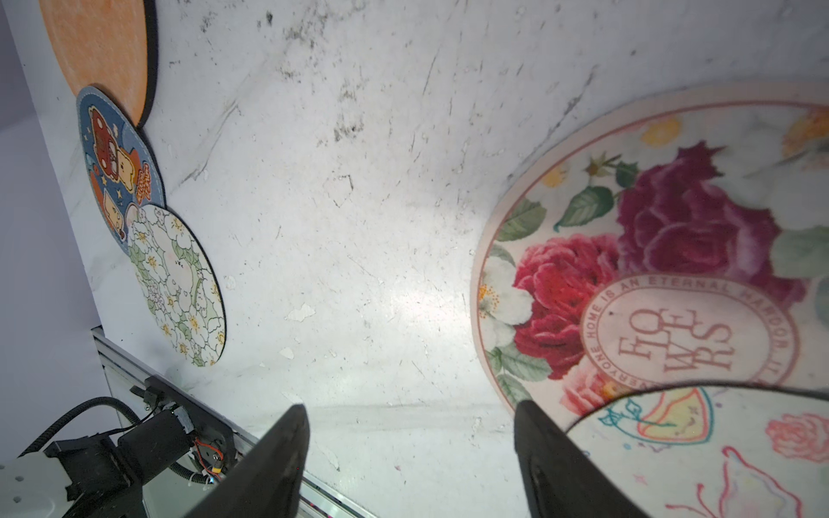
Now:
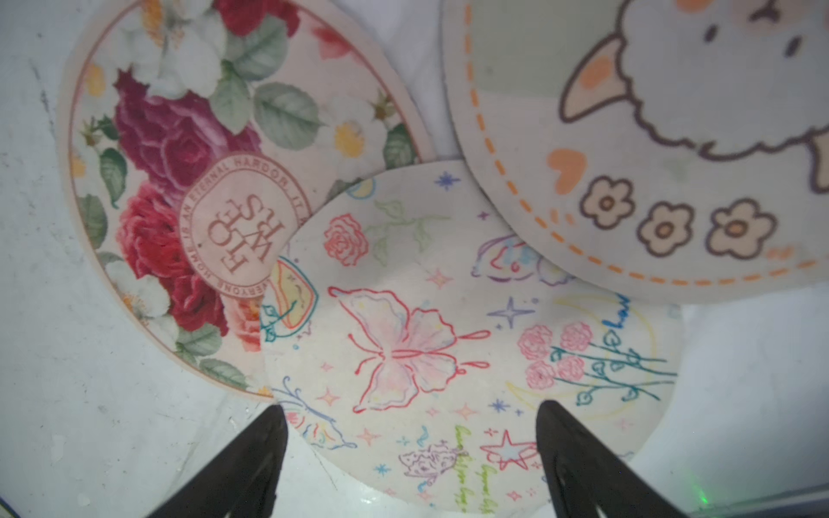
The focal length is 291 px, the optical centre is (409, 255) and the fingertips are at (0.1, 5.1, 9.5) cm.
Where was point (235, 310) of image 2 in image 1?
[586, 374]
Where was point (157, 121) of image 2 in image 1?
[692, 206]
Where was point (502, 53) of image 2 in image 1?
out of view
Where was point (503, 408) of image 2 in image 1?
out of view
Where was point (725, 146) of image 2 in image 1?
out of view
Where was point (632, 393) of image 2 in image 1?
out of view
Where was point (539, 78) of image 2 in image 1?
out of view
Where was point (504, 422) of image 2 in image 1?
out of view
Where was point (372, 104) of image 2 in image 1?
out of view
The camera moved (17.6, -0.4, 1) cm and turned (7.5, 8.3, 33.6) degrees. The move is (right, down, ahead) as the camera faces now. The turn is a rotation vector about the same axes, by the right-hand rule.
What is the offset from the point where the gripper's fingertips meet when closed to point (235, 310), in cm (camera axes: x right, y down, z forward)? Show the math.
Match in image 1: (586, 374)
Lens distortion: small
With the camera's turn undone = (586, 374) rotated by (-7.5, -8.3, -33.6) degrees = (583, 303)
Shift in x = 583 - 235 = 348 px
Pixels from centre = 583 - 409 = 174 px
Depth = (focal length * move right - pixels from centre * move ahead) / shift = (291 * 17.6 - 174 * 1) / 348 = (5121.6 - 174) / 348 = 4947.6 / 348 = 14.2 cm
Right of the camera: about -8.5 cm
Down from the camera: about 2.5 cm
Offset = (right, down, depth) - fingertips = (-8.5, 2.5, 14.2) - (0.1, 5.1, 9.5) = (-8.6, -2.6, 4.7) cm
Between the fingers? no
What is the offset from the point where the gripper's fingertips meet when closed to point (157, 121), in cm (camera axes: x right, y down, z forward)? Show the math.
Match in image 1: (692, 206)
Lens distortion: small
With the camera's turn undone = (692, 206) rotated by (-7.5, -8.3, -33.6) degrees = (561, 130)
Shift in x = 561 - 157 = 404 px
Pixels from centre = 561 - 409 = 152 px
Depth = (focal length * move right - pixels from centre * move ahead) / shift = (291 * 17.6 - 152 * 1) / 404 = (5121.6 - 152) / 404 = 4969.6 / 404 = 12.3 cm
Right of the camera: about -10.7 cm
Down from the camera: about -5.3 cm
Offset = (right, down, depth) - fingertips = (-10.7, -5.3, 12.3) - (0.1, 5.1, 9.5) = (-10.8, -10.4, 2.8) cm
Between the fingers? no
